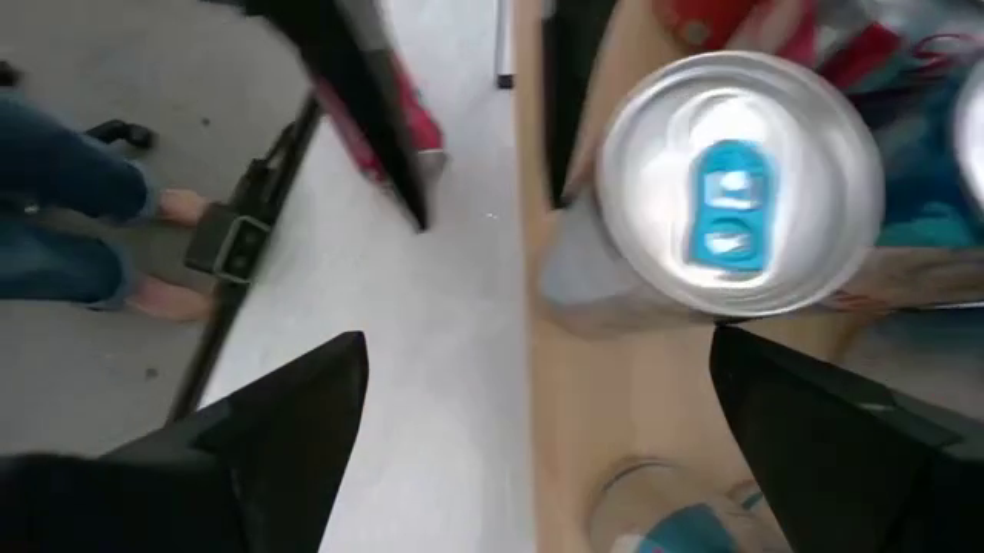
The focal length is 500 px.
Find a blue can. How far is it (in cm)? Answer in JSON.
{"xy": [930, 137], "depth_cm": 10.3}
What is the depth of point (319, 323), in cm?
36.7
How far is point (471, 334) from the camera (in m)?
0.368
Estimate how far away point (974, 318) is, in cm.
16.6
